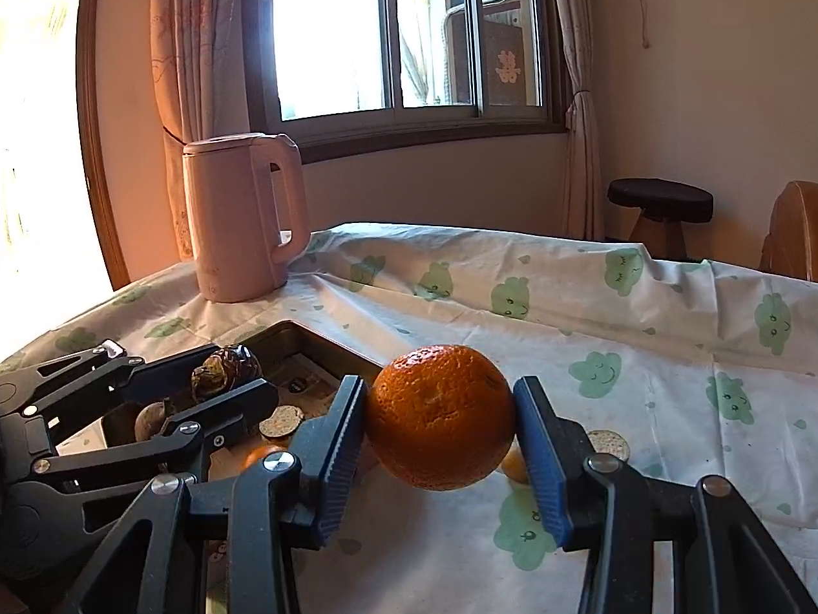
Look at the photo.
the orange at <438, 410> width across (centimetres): 4.2
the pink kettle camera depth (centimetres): 46.1
